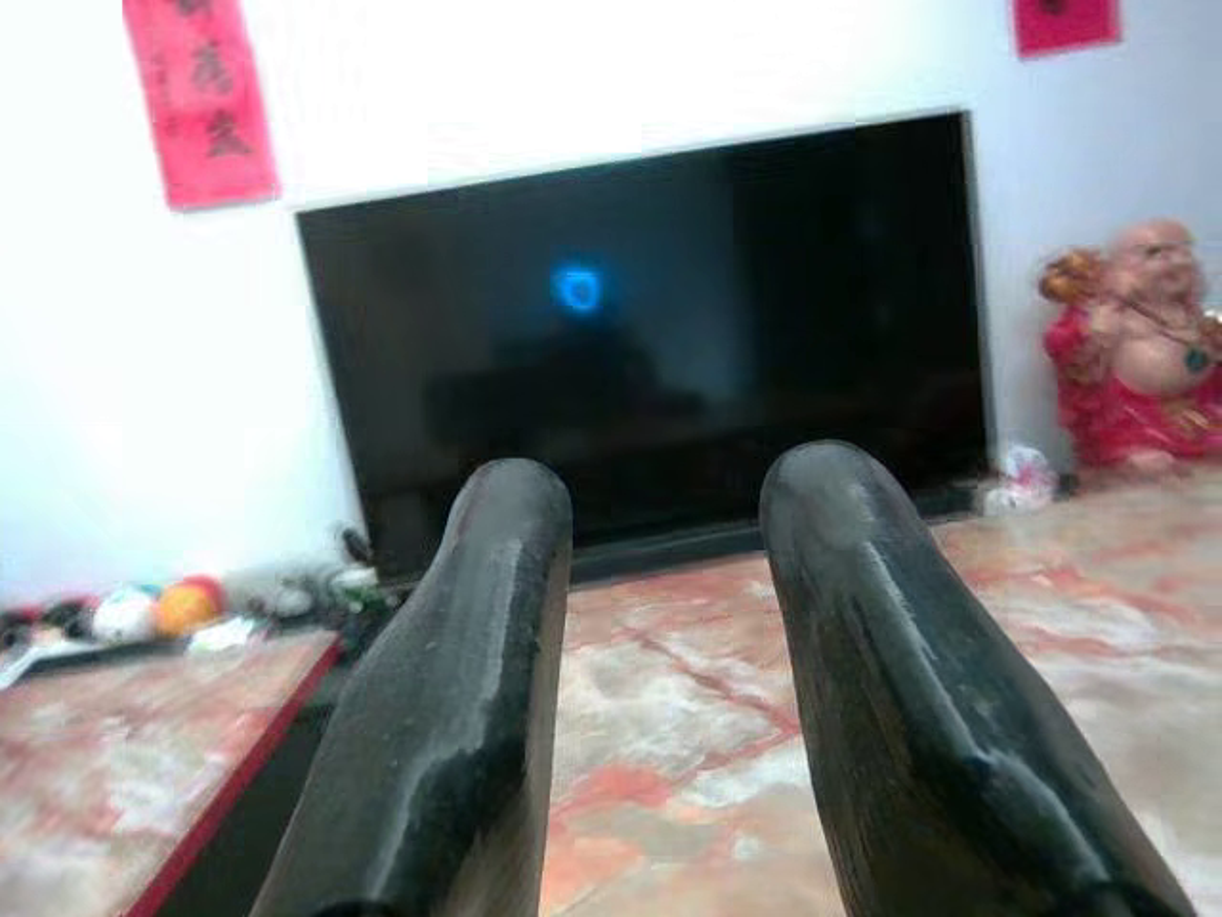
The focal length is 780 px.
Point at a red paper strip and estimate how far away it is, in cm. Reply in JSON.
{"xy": [199, 94], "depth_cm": 126.8}
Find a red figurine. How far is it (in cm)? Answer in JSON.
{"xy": [1142, 344], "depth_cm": 123.2}
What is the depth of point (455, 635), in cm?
6.5
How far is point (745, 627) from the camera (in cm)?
70.3
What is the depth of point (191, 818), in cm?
52.0
